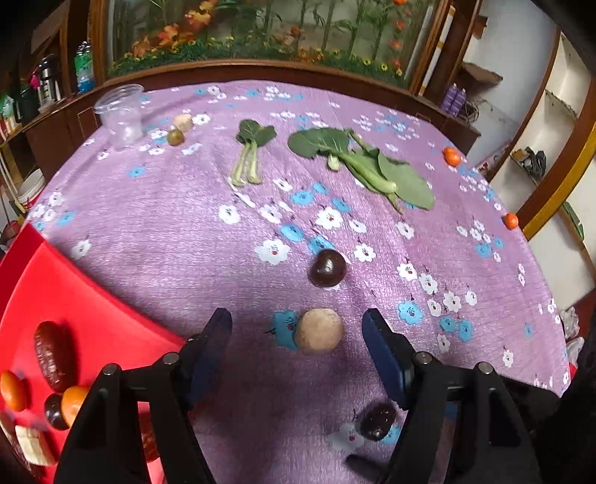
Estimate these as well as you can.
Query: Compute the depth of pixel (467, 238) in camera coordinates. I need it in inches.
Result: ~9.9 in.
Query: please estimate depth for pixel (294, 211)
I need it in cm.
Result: ~21.1 cm.
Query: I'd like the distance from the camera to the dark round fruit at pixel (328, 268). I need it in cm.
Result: ~16.2 cm.
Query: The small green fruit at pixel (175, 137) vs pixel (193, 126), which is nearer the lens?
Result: The small green fruit at pixel (175, 137).
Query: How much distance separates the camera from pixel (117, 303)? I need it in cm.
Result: ~11.9 cm.
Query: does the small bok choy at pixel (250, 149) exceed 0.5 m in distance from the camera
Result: No.
